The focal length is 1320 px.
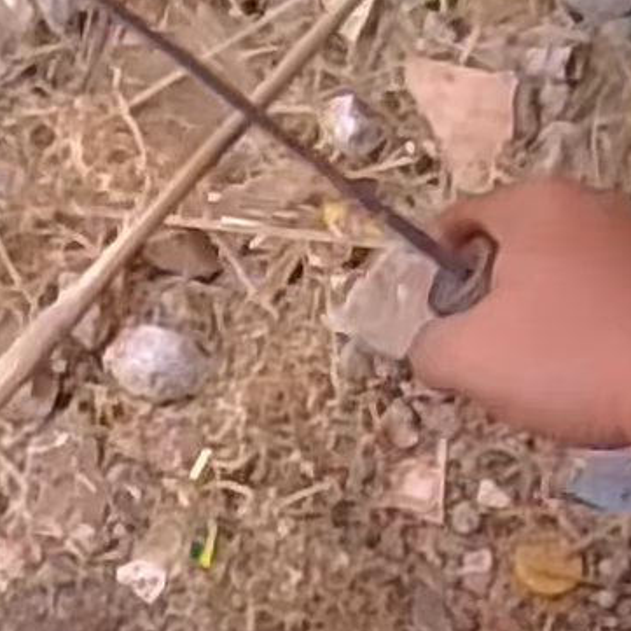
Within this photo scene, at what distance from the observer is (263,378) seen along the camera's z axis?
80.5 cm

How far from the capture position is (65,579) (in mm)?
763

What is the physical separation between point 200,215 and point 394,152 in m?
0.14

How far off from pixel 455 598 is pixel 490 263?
40.1cm

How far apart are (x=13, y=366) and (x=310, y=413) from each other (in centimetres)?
42.4

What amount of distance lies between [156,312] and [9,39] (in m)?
0.22

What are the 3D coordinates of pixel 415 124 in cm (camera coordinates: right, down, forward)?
(6.5, -12.4, 86.3)

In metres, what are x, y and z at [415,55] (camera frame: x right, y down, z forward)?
(0.066, -0.172, 0.878)

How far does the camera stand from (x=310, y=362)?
817 mm

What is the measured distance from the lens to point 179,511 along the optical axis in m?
0.77

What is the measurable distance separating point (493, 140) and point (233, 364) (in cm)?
22.1

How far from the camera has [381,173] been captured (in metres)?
0.86

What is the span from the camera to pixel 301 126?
2.845 ft

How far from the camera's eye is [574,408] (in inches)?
15.16

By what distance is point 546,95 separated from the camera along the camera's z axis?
858mm

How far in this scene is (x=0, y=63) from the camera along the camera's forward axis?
35.09 inches

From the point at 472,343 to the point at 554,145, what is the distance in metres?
0.45

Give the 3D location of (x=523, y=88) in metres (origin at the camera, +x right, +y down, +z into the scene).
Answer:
(0.134, -0.146, 0.856)
